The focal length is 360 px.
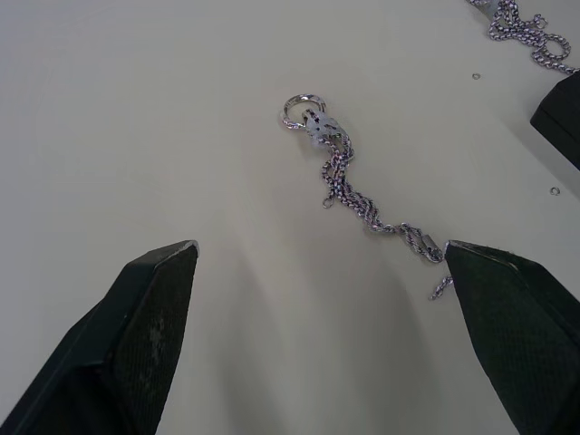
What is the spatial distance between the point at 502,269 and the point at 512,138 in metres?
0.09

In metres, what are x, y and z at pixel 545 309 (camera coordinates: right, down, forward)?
(0.045, 0.016, 0.062)

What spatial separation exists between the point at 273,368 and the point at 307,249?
0.138 feet

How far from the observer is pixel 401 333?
0.11 meters

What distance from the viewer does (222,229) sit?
0.14 metres

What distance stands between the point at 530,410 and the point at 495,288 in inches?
0.90

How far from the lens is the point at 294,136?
0.503 ft

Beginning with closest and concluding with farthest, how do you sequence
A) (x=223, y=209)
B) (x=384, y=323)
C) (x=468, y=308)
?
(x=468, y=308) → (x=384, y=323) → (x=223, y=209)

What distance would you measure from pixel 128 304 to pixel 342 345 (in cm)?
7.4

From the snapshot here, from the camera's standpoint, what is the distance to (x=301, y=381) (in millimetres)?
113

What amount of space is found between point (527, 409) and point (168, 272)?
0.250 ft

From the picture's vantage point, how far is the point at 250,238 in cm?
13.6

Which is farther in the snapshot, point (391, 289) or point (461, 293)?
point (391, 289)

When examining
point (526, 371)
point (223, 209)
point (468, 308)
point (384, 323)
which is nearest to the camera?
point (526, 371)

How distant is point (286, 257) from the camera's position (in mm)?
131

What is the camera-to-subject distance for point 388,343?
113mm

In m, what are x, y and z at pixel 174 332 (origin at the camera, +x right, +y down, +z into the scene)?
(-0.026, 0.026, 0.081)

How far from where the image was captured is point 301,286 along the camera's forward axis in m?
0.13

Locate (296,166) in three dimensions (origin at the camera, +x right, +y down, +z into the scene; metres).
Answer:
(0.003, -0.021, 0.147)

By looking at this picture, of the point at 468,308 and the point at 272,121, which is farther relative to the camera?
the point at 272,121

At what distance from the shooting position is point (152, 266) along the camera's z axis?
0.07 metres

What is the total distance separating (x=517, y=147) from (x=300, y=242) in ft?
0.30

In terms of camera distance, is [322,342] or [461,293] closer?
[461,293]
